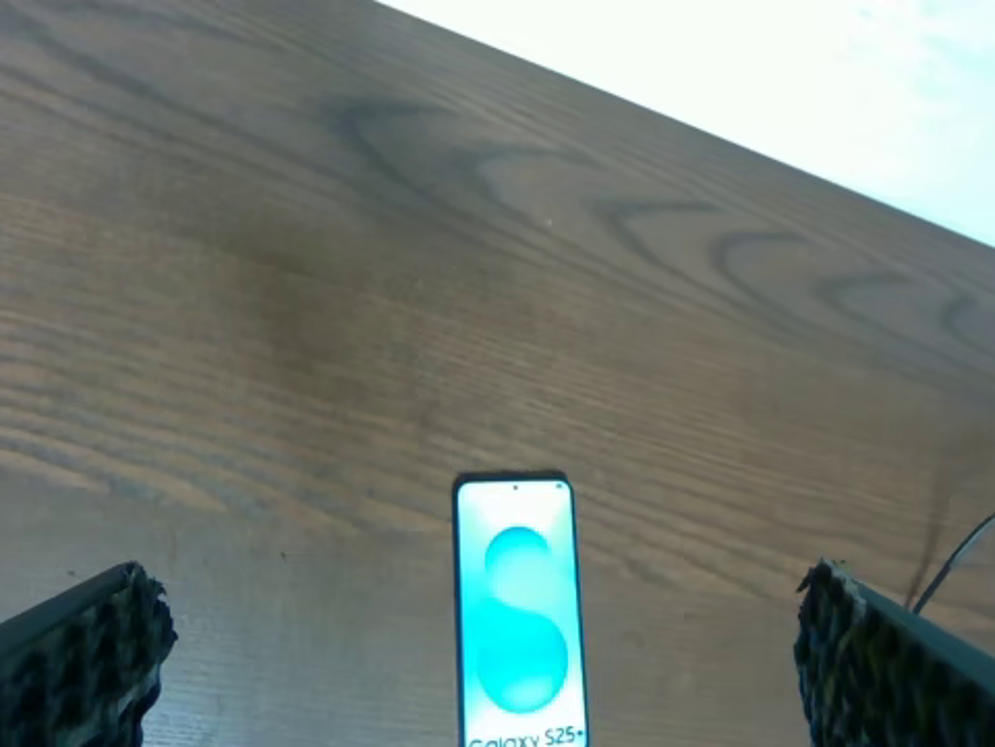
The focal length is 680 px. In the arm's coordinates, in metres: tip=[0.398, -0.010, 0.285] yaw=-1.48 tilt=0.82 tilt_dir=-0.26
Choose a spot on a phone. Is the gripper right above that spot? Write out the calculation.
Phone: pixel (515, 509)
Spot straight below the gripper: (296, 586)
Offset right in the image ≈ 0.120 m
Offset up in the image ≈ 0.044 m
Image right, in the arm's axes = (cos(yaw), sin(yaw)) = (cos(-1.48), sin(-1.48)) = (0.091, -0.996)
Image up, in the arm's axes = (-sin(yaw), cos(yaw)) = (0.996, 0.091)
Move = offset right · image right + offset up · image up = 0.120 · (0.091, -0.996) + 0.044 · (0.996, 0.091) = (0.055, -0.116) m
Target = tip + move = (0.398, -0.010) + (0.055, -0.116) = (0.453, -0.126) m
Distance to move = √(0.055² + (-0.116)²) = 0.128 m
Lined up (within 0.02 m)? 0.128 ≥ 0.02, so no
